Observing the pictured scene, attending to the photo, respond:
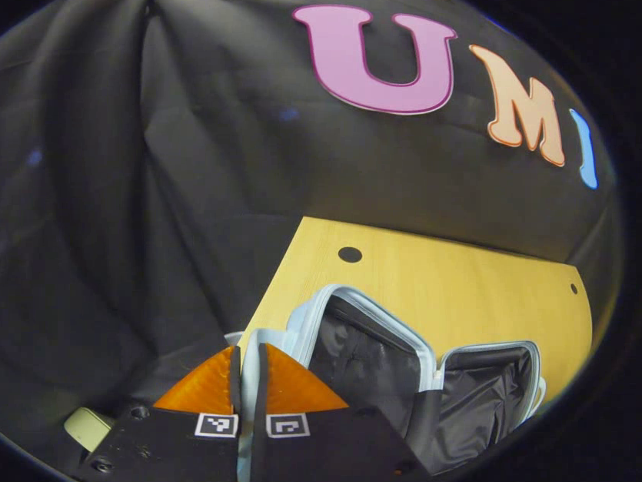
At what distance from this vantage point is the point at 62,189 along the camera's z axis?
288 mm

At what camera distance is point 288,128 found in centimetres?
49.7

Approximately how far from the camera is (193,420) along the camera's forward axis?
0.176 ft

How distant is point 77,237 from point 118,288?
0.21 metres

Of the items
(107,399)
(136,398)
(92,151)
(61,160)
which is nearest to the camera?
(61,160)

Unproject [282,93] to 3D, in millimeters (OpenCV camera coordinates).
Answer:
(-58, -357, 436)

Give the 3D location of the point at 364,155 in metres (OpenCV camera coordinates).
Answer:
(0.108, -0.213, 0.522)

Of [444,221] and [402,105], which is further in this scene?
[444,221]

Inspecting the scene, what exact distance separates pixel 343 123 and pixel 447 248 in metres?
0.43

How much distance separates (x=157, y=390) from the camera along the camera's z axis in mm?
610

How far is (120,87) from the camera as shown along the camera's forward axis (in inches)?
12.55

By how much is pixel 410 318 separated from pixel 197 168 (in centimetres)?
62.0

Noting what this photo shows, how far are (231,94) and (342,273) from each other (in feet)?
1.68

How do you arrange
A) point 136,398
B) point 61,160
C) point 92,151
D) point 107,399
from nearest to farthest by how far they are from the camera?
1. point 61,160
2. point 92,151
3. point 107,399
4. point 136,398

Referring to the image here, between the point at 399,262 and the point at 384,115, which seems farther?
the point at 399,262

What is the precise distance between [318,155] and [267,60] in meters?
0.28

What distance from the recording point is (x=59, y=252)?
1.010 feet

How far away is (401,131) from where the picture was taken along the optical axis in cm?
46.4

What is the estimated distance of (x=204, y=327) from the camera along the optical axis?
0.78m

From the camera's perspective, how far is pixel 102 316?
0.43m

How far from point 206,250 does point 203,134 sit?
399 millimetres

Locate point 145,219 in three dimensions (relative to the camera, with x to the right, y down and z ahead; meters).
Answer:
(-0.448, -0.067, 0.518)

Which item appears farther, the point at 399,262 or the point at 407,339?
the point at 399,262
